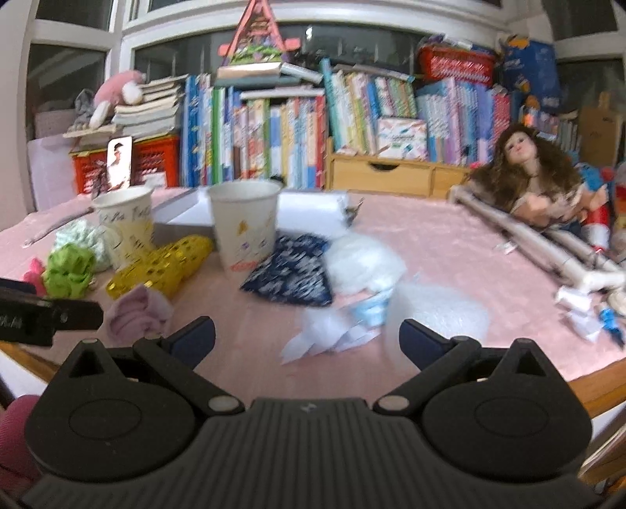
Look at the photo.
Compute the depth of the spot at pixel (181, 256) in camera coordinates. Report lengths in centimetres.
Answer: 25.6
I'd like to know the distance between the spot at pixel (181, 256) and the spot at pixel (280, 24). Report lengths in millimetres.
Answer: 813
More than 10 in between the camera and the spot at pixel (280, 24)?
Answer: Yep
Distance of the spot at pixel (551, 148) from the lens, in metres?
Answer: 0.370
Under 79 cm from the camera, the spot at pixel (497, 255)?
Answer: Yep
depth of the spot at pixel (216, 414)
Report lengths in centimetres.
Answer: 5.3
